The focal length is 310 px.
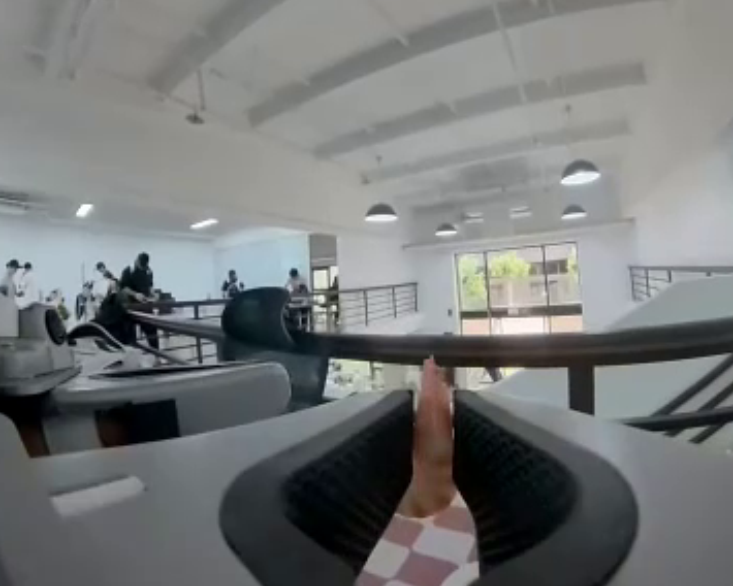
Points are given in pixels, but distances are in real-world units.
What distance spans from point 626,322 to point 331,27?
3.68 metres

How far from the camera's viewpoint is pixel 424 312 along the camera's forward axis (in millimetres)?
6071

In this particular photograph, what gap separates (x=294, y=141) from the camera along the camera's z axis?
482.1cm

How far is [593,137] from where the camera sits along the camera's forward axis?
3.57 meters

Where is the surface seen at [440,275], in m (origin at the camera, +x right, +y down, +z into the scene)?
(1.410, -0.315, 5.876)

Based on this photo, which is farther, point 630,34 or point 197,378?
point 630,34

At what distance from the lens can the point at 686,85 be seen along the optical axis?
63.87 inches

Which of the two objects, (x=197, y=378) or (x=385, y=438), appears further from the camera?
(x=197, y=378)

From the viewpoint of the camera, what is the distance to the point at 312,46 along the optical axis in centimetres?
277.1

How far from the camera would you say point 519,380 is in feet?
6.63

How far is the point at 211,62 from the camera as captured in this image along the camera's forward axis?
9.369ft

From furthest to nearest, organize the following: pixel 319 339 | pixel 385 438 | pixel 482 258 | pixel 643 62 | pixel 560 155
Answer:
pixel 482 258
pixel 560 155
pixel 643 62
pixel 319 339
pixel 385 438

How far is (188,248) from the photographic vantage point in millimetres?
4959

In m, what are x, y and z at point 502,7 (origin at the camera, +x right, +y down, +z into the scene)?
(1.220, -2.774, 2.057)

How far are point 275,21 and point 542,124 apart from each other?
12.775 ft

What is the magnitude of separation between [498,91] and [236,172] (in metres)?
3.95

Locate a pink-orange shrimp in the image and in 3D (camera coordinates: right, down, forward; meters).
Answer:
(430, 440), at (0.021, 0.053, 0.107)

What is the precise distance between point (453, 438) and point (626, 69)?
189.76 inches
